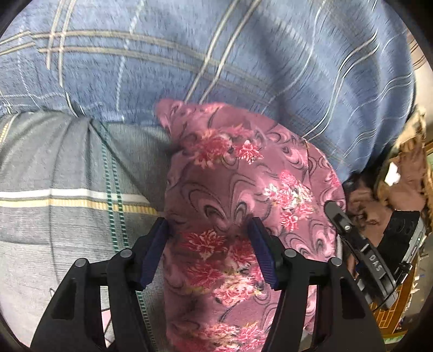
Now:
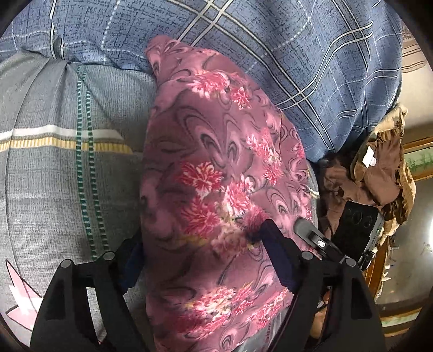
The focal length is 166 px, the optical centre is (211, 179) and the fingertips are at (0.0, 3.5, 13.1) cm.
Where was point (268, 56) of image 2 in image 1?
[275, 101]
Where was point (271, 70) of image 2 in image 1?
[281, 114]
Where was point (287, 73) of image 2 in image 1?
[296, 115]
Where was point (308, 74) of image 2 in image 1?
[320, 111]
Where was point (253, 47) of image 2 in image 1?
[258, 95]
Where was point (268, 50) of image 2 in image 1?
[274, 96]
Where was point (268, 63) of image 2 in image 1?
[277, 107]
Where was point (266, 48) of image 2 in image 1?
[271, 93]
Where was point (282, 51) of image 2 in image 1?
[288, 95]
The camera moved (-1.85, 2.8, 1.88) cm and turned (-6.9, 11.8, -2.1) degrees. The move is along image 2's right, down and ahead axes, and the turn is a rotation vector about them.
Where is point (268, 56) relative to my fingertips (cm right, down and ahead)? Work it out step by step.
Match in image 1: (275, 101)
Lens distortion: too large to triangulate
Depth ≈ 12.0 cm
Right of the camera ≈ 5.4 cm
Down from the camera ≈ -11.7 cm
Offset = (right, down, depth) - fingertips = (5.4, -11.7, 12.0) - (0.0, 3.5, 13.1) = (5.4, -15.2, -1.1) cm
Would the fingertips close on that exact spot? no
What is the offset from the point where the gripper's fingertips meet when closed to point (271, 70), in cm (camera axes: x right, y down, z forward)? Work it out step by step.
Match in image 1: (281, 114)
Lens distortion: too large to triangulate
Depth ≈ 13.4 cm
Right of the camera ≈ 6.1 cm
Down from the camera ≈ -11.1 cm
Offset = (right, down, depth) - fingertips = (6.1, -11.1, 13.4) - (0.0, 3.5, 13.1) = (6.1, -14.6, 0.3) cm
Would the fingertips close on that exact spot? no
